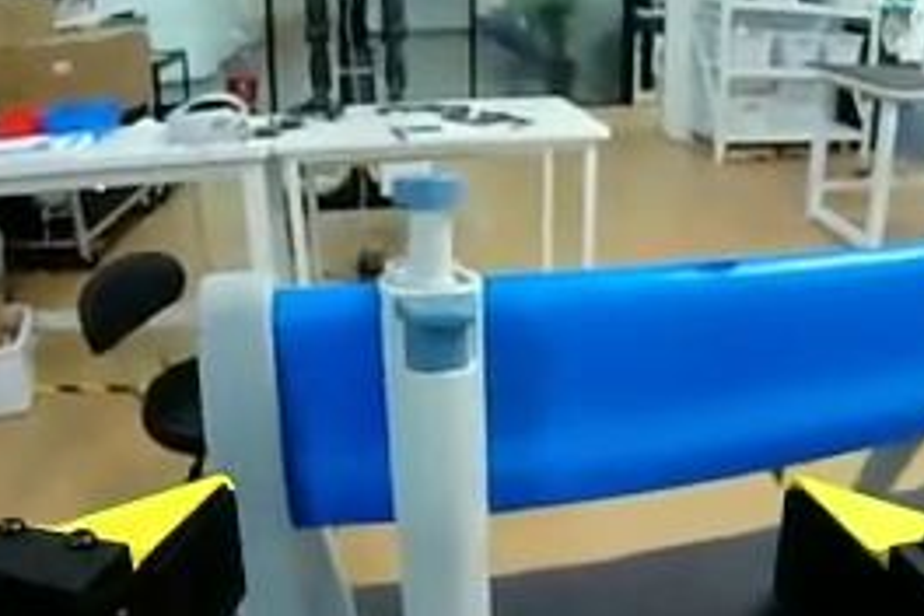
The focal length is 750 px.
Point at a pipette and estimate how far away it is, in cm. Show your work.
Pixel: (439, 530)
Edges: (394, 504), (489, 500)
Apparent span = √((489 − 394)² + (504 − 500)²) = 95 px
Physical span ≈ 2.4 cm
Depth = focal length × physical span ÷ apparent span = 750 × 2.4 ÷ 95 = 18.9 cm
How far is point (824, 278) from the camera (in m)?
0.22
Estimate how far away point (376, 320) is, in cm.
19.8
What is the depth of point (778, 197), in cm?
370.3
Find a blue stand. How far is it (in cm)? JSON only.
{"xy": [649, 358], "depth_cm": 21.1}
